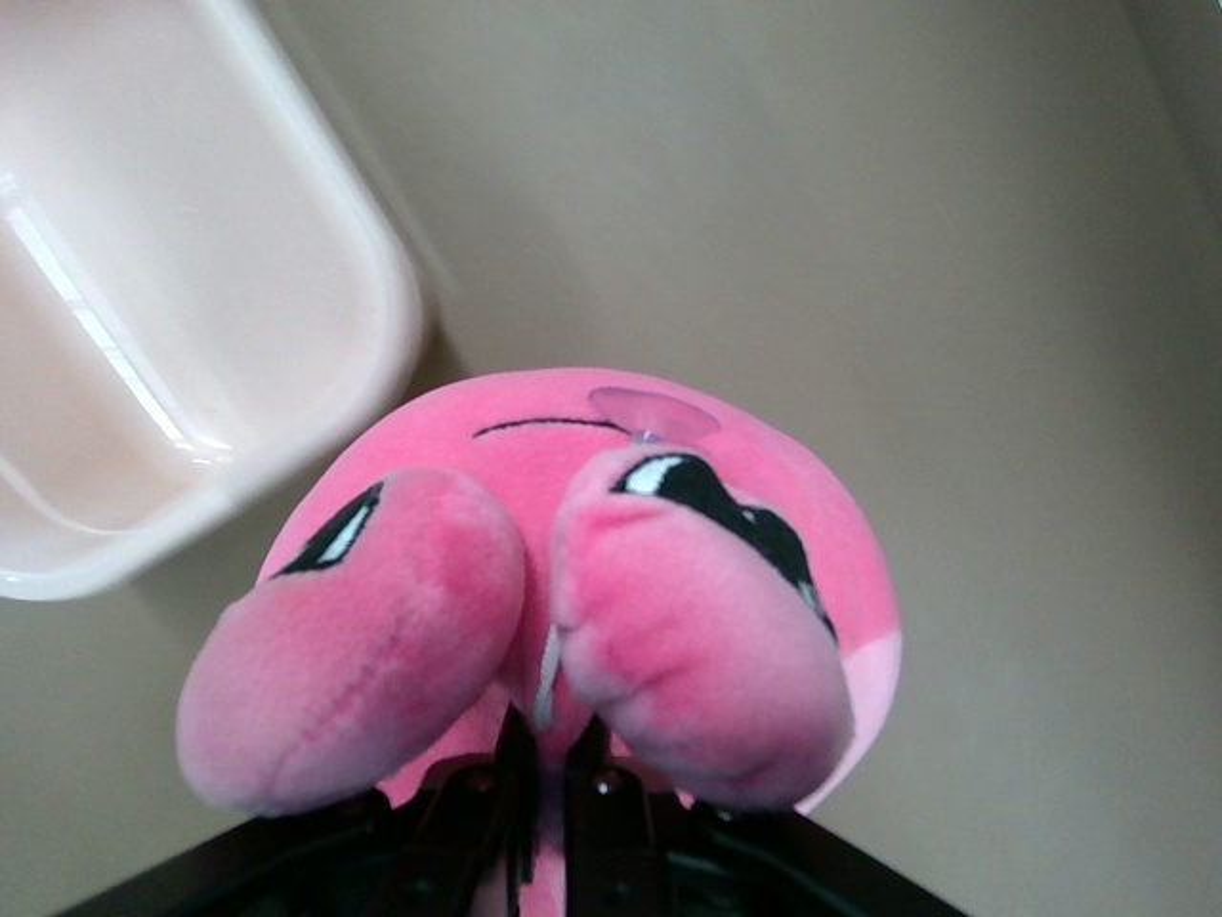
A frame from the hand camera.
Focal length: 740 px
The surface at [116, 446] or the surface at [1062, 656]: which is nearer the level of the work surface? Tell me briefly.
Of the surface at [116, 446] and the surface at [1062, 656], the surface at [1062, 656] is lower.
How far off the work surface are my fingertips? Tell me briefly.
The fingertips are 27.9cm off the work surface.
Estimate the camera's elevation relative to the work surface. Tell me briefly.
The camera is 43.0cm above the work surface.
